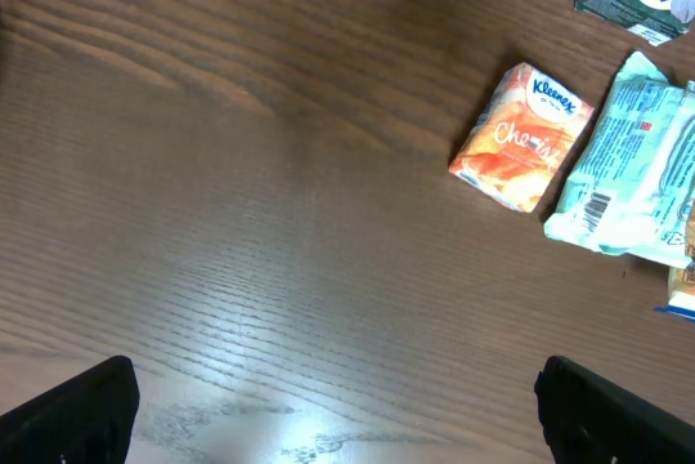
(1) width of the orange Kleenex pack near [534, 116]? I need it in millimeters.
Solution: Close to 53 mm.
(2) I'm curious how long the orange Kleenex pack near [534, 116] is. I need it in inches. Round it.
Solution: around 3 in
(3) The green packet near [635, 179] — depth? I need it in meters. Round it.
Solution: 0.24 m from the camera.
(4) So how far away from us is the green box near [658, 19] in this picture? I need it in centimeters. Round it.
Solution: Depth: 25 cm.
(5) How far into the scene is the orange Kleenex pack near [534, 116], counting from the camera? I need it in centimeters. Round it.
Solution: 24 cm, roughly.
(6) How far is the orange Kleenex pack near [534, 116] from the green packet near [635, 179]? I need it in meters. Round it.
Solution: 0.07 m or so.
